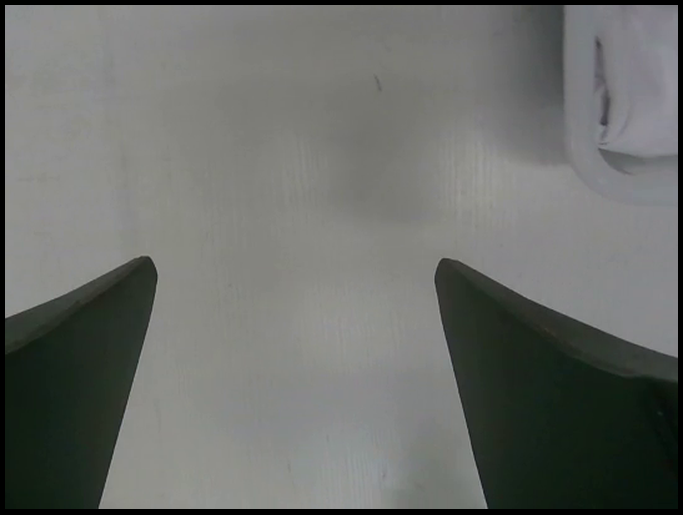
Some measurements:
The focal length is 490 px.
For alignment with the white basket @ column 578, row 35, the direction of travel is right.
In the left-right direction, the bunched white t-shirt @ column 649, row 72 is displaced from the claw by seventeen centimetres right.
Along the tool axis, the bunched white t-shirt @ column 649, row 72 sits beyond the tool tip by twelve centimetres.
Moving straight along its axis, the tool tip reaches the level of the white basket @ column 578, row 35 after thirteen centimetres.
